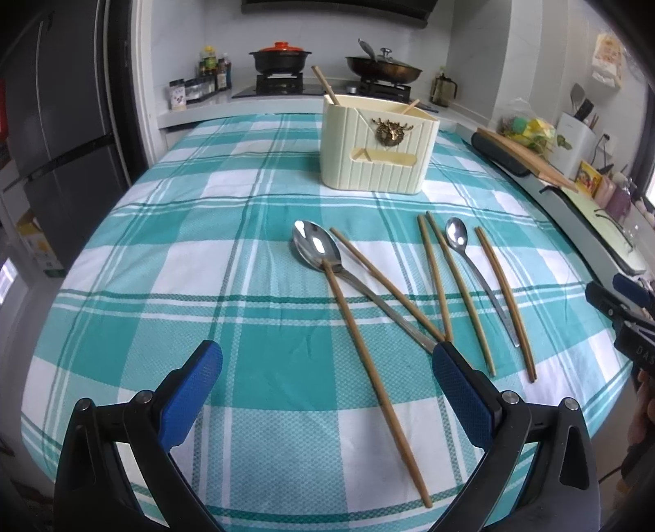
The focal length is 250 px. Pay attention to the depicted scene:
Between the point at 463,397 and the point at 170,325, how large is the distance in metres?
0.21

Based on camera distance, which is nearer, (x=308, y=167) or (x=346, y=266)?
(x=346, y=266)

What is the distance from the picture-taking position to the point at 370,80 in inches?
31.10

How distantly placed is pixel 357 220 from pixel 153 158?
0.76m

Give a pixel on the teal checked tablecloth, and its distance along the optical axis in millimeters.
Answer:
(184,254), 244 millimeters

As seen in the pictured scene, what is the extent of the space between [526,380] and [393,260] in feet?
0.62

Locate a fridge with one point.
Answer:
(53, 135)

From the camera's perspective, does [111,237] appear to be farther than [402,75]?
No

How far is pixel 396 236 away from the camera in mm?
287

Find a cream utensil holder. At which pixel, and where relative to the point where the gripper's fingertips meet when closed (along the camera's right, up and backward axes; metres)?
(379,147), offset (0.072, 0.199, -0.175)

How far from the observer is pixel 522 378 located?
6.50 inches

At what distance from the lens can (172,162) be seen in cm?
41.6

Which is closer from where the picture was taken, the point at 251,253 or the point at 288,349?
the point at 288,349

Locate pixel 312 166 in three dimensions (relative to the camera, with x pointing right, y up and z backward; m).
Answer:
(-0.022, 0.176, -0.401)

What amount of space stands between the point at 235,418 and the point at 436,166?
0.54 metres

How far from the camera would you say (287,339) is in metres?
0.19

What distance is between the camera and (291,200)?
0.32 meters

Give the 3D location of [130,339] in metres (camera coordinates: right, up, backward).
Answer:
(-0.172, -0.060, -0.168)

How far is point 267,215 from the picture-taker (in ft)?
0.97

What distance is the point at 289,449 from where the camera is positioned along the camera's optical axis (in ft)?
0.43
